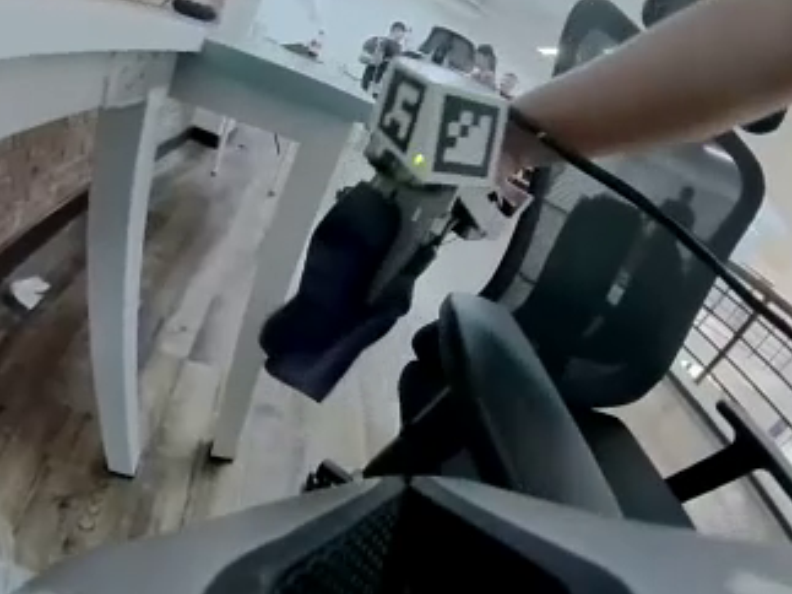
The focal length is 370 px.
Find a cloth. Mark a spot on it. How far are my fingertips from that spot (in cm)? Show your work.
Where the fingertips would meet: at (424, 467), depth ≈ 11.0 cm
Cloth: at (315, 339), depth ≈ 32.6 cm
Forward = object depth - fingertip depth = 32.6 - 11.0 = 21.6 cm
Right of the fingertips ≈ -8.3 cm
Down from the fingertips ≈ -1.4 cm
Total distance = √(forward² + right² + down²) = √(21.6² + (-8.3)² + (-1.4)²) = 23.2 cm
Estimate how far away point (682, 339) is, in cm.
59.8
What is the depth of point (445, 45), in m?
1.793
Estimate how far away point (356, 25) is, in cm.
427.3
